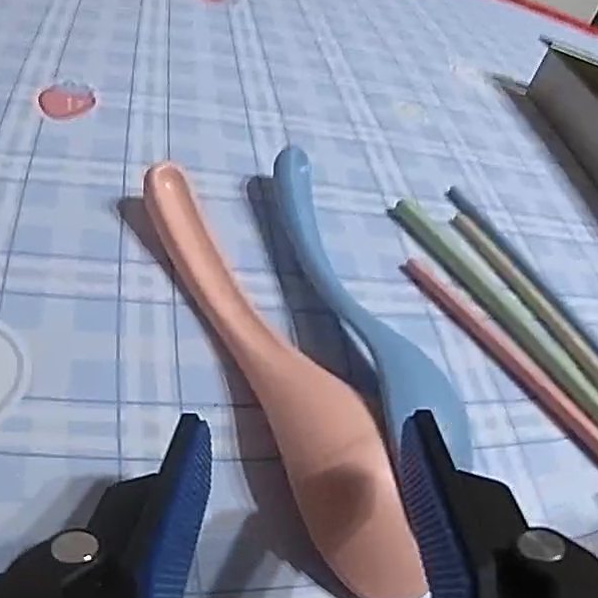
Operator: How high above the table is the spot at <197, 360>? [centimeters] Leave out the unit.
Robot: 0.0
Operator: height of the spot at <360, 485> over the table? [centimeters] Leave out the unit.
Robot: 1.7
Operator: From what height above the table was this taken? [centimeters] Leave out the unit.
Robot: 13.8
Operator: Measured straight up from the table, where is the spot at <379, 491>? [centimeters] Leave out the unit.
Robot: 1.8
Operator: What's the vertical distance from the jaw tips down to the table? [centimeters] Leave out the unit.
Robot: 2.5
